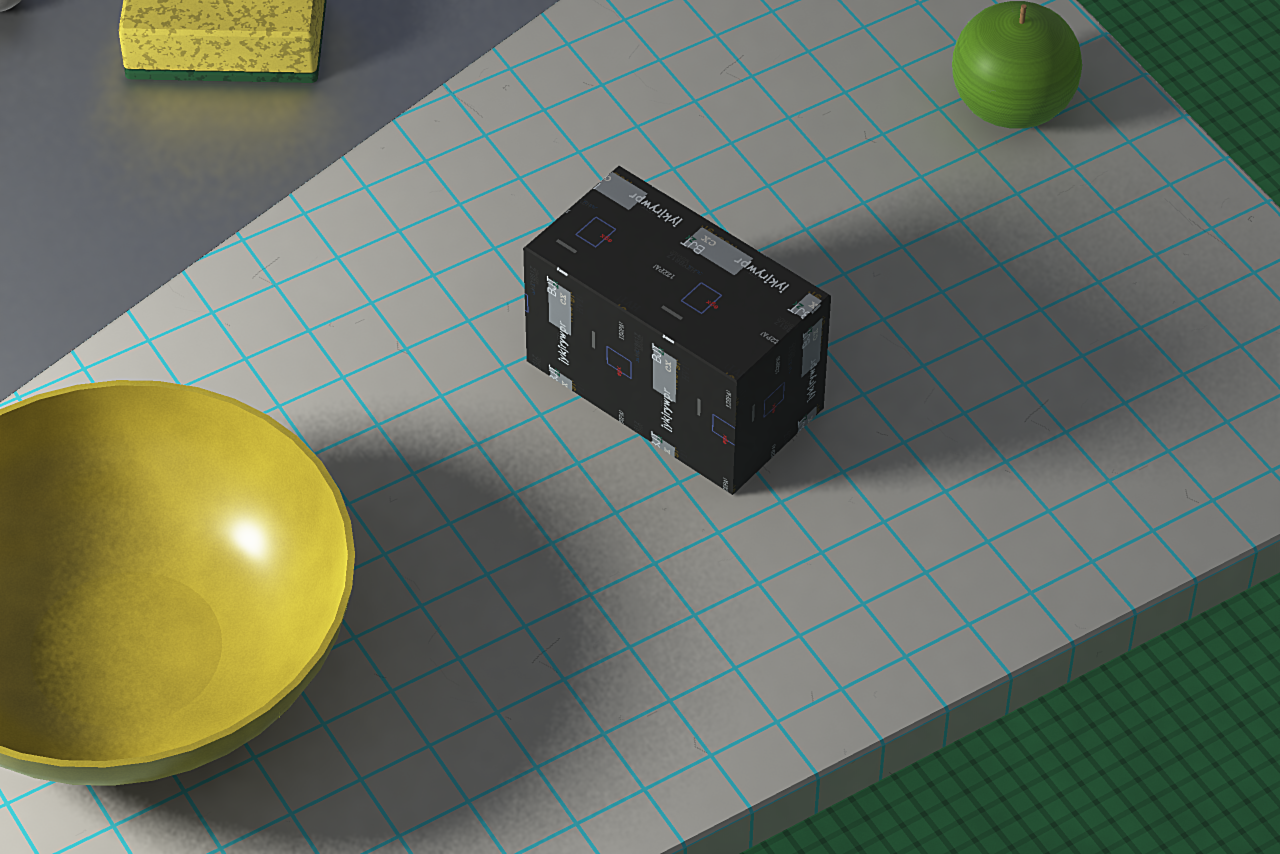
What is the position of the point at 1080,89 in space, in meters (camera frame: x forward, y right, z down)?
(1.769, 0.211, -0.162)

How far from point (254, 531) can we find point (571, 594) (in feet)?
0.452

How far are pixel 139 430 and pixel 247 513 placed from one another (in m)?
0.059

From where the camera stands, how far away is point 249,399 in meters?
1.645

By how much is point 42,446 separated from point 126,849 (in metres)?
0.188

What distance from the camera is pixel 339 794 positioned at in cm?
151.2

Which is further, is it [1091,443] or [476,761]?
[1091,443]

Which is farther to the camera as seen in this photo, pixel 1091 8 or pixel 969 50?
pixel 1091 8

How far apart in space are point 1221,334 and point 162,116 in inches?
20.00

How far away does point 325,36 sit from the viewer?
1789 millimetres

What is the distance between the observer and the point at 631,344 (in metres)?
1.589

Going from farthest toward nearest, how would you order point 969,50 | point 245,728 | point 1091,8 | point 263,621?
1. point 1091,8
2. point 969,50
3. point 263,621
4. point 245,728

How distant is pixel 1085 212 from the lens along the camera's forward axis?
1719 millimetres

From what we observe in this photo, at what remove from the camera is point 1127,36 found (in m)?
2.981

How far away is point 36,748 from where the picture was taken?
1.510 metres

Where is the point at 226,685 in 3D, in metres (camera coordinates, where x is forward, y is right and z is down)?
(1.539, -0.172, 0.108)

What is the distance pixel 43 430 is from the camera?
157.4 centimetres
